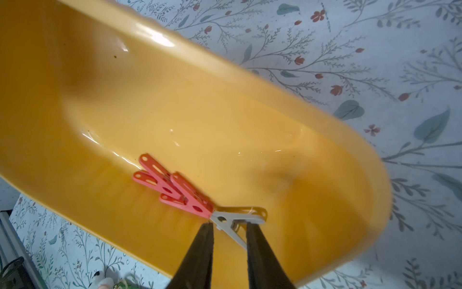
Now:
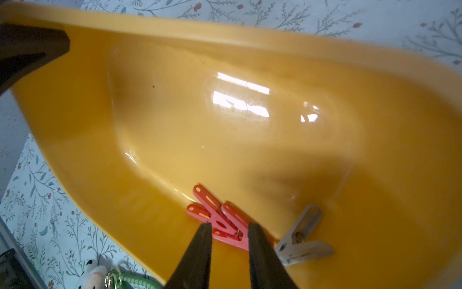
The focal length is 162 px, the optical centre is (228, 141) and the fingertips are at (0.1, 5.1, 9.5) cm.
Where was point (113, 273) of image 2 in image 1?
[120, 286]
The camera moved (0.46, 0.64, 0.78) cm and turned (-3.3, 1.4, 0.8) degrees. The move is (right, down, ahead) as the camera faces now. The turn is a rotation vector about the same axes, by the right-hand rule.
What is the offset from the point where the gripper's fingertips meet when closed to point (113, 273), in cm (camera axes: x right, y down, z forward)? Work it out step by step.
In image 1: (120, 286)
Lens distortion: small
Corrected for the turn = (120, 286) rotated by (3.3, -1.4, -0.8) degrees = (122, 274)
Disparity in x = 122 − 113 = 9 px, too small to triangulate
Estimated depth ≈ 20.0 cm
Right of the camera ≈ -14.3 cm
Down from the camera ≈ 15.3 cm
From the fingertips = (right, down, depth) − fingertips = (-14.3, 15.3, 20.0) − (0.1, 5.1, 9.5) = (-14.4, 10.2, 10.5) cm
Is that point where the fingertips would close? no
